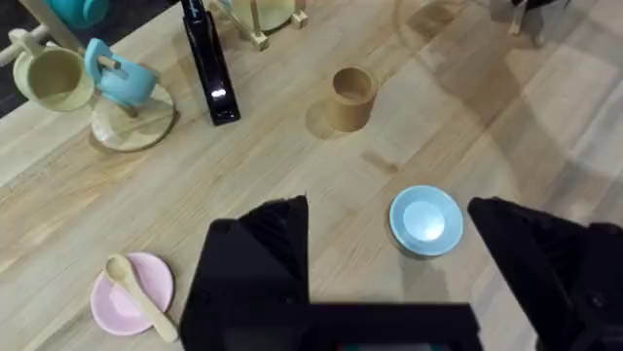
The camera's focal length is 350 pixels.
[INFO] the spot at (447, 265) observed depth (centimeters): 37.6
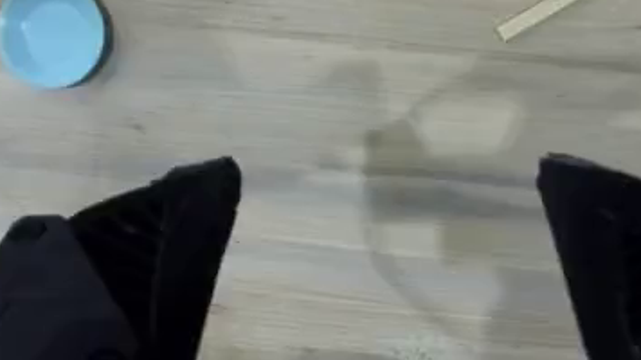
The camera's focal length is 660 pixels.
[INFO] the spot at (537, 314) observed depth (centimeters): 46.9
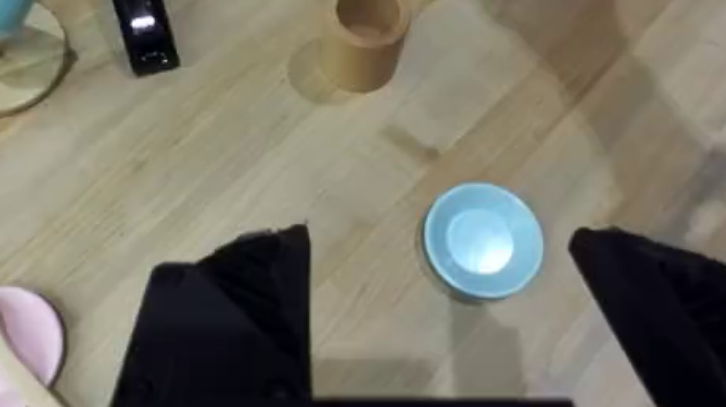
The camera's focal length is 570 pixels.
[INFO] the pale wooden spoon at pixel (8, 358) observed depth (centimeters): 31.5
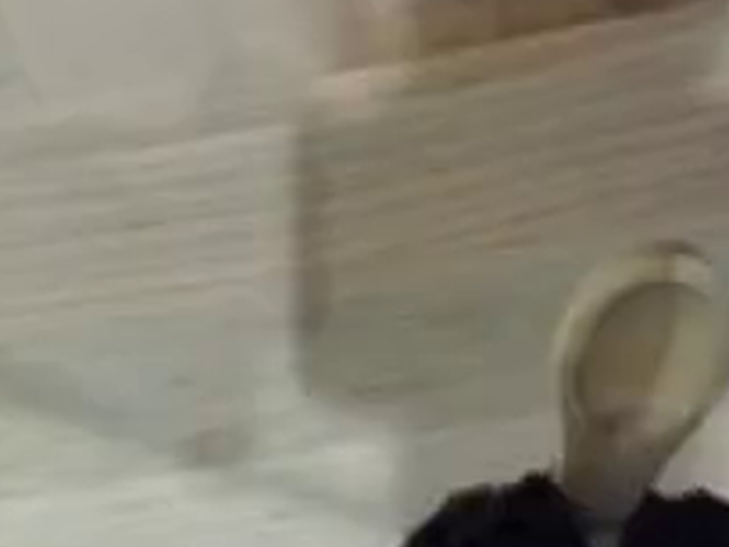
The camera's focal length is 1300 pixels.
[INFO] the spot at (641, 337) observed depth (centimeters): 20.3
